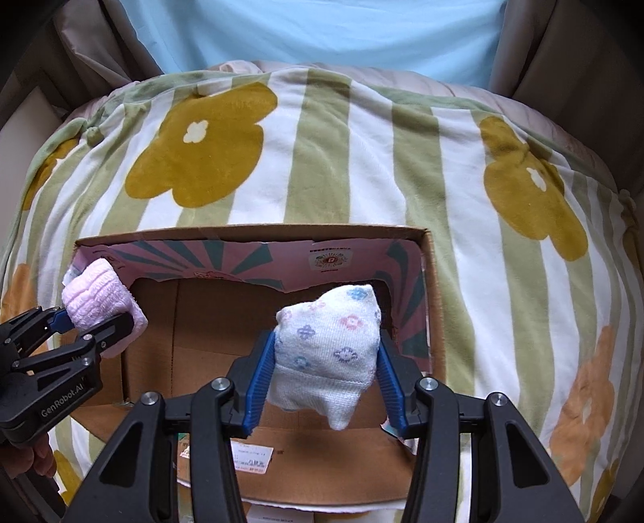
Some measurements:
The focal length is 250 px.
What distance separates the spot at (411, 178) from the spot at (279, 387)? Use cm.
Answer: 28.7 cm.
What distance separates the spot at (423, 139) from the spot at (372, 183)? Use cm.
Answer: 13.3 cm.
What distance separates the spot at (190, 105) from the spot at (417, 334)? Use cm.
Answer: 48.3 cm.
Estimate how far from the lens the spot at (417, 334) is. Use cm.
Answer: 14.2 cm.
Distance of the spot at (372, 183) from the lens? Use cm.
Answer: 27.4 cm.
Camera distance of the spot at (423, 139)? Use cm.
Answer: 30.5 cm.
